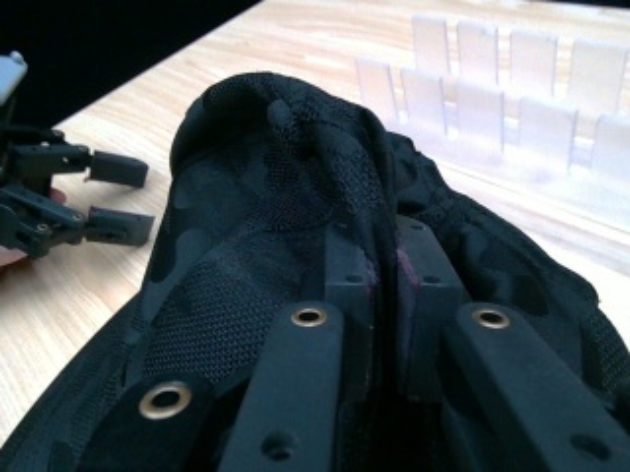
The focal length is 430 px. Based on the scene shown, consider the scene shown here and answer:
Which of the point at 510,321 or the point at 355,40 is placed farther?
the point at 355,40

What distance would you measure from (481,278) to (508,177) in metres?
0.195

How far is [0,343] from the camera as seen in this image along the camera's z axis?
0.286 m

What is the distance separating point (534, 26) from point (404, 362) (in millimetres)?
420

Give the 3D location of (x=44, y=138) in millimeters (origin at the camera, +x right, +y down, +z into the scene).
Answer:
(-194, -70, 318)

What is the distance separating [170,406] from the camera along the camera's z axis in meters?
0.060

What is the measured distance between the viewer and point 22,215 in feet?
0.837

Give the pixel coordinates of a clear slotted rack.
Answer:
(564, 118)

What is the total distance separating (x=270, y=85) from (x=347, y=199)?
0.042 m

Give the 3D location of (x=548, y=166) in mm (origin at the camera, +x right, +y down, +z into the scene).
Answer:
(132, -40, 234)

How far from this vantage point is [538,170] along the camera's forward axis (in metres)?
0.241

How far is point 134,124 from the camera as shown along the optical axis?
43.9 cm

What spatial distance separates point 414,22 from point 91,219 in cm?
25.9

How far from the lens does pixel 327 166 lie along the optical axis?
0.325ft

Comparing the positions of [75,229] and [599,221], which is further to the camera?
[75,229]

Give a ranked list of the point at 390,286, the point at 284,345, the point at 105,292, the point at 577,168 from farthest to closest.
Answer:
the point at 105,292
the point at 577,168
the point at 390,286
the point at 284,345

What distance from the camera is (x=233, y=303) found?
9.1 cm

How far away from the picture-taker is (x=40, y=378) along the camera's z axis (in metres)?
0.258
